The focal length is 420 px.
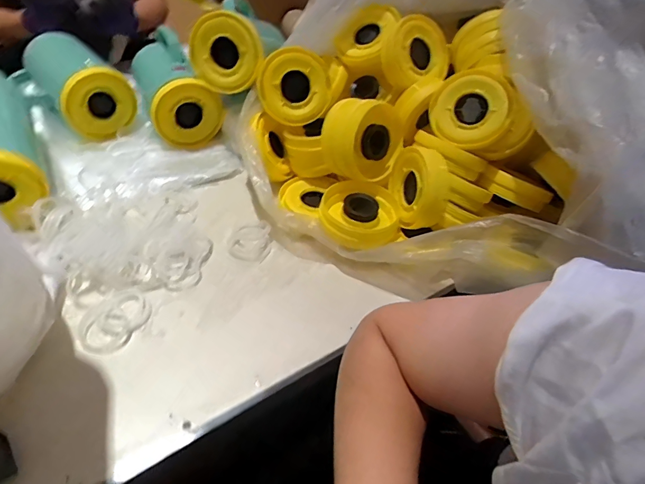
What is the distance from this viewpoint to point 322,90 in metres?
0.79

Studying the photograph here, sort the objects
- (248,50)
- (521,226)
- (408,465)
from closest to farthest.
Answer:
(408,465)
(521,226)
(248,50)

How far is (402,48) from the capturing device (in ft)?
2.65

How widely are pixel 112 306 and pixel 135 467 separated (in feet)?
0.71

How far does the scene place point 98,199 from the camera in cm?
73.3

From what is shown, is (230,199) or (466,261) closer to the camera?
(466,261)

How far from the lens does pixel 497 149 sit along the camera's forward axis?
77.0 centimetres

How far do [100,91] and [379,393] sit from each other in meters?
0.77

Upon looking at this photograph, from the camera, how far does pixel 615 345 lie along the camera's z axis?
205 mm

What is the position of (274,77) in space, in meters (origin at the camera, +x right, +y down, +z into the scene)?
(-0.088, -0.300, 0.770)

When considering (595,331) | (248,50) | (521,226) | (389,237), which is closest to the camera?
(595,331)

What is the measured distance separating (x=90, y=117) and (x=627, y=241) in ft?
3.04

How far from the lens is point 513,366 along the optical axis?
0.24 m

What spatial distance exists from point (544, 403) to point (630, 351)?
5.8 cm

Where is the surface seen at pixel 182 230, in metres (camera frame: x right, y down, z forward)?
(-0.227, -0.018, 0.685)

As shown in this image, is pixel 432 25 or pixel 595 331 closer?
pixel 595 331

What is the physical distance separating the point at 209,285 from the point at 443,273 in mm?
362

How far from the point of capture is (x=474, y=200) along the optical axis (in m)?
0.75

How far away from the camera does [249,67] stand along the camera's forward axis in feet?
2.60

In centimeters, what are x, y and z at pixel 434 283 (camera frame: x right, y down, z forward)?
(18.1, 6.7, 68.4)

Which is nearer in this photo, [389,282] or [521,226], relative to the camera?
[521,226]

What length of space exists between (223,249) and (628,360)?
0.59m

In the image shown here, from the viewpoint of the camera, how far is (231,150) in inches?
34.91
